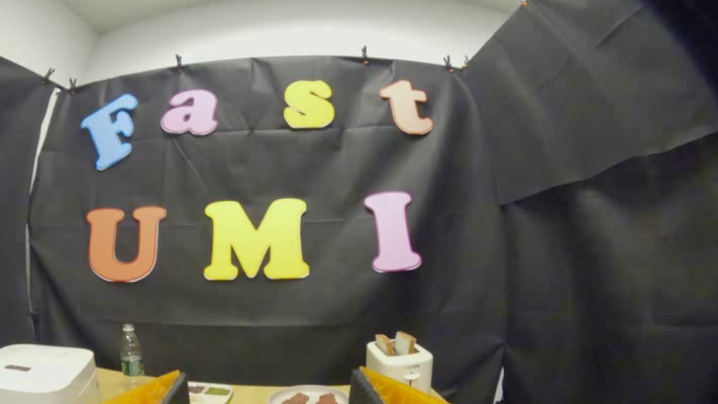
[request] distance the surface at (225, 364) and the surface at (463, 243)
No need to be exact.
[reply] Around 38 inches.
[request] distance the surface at (262, 124) and the surface at (504, 339)
No need to be exact.
[reply] Around 52 inches.
[request] distance the surface at (446, 259) and the surface at (460, 162)
No need to be exact.
[reply] Around 18 inches.
[request] Estimate depth: the surface at (79, 197). No need to be exact.
[reply] Around 35 inches.
[request] For the surface at (225, 364) and the surface at (262, 124), whose distance to the camera is larger?
[reply] The surface at (262, 124).
[request] i need the depth for the surface at (446, 259)
No need to be exact.
[reply] Around 45 inches.
